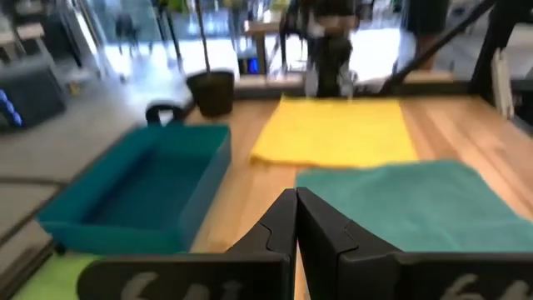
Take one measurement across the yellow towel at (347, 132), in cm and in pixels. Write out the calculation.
Actual span ≈ 30.0 cm
Endpoints: (262, 132), (407, 133)
Span in the image = √((407 - 262)² + (133 - 132)²) = 145 px
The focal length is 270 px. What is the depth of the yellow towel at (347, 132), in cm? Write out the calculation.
Depth = focal length × actual span / span in the image = 270 × 30.0 / 145 = 55.9 cm
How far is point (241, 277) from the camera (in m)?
0.035
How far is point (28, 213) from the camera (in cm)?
182.5
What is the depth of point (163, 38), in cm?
443.4
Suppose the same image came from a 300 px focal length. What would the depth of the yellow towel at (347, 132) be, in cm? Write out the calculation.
Depth = focal length × actual span / span in the image = 300 × 30.0 / 145 = 62.1 cm
